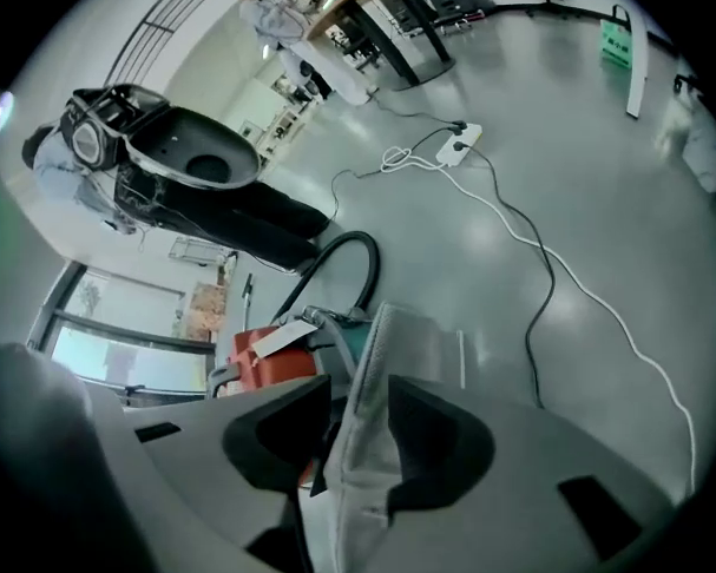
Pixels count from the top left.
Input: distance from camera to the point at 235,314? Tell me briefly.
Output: In this image, the depth of the point at 235,314 is roughly 1838mm.
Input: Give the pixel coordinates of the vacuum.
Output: 274,351
